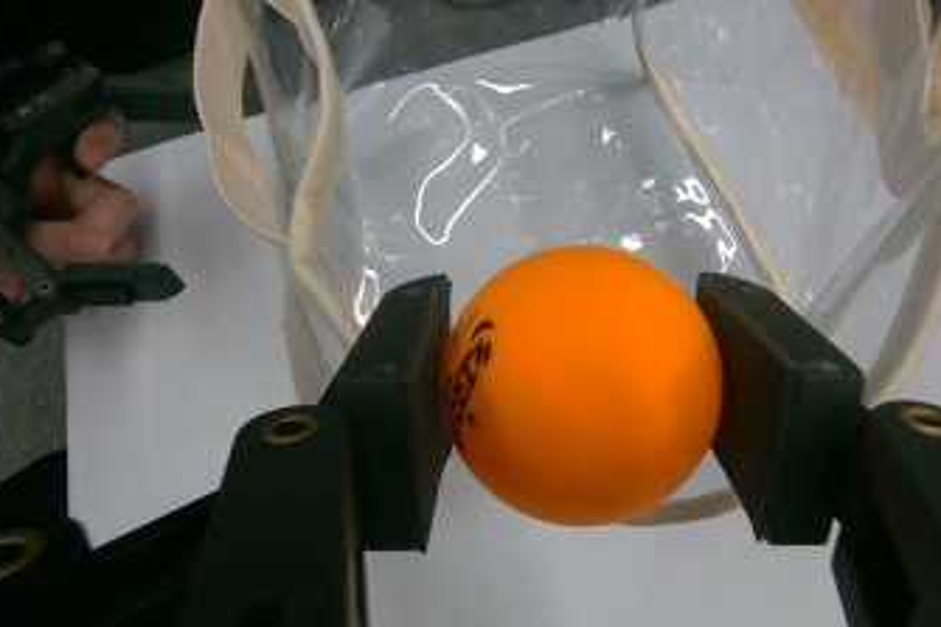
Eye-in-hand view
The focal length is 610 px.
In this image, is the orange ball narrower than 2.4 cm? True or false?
False

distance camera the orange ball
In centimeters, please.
Around 8.4 cm

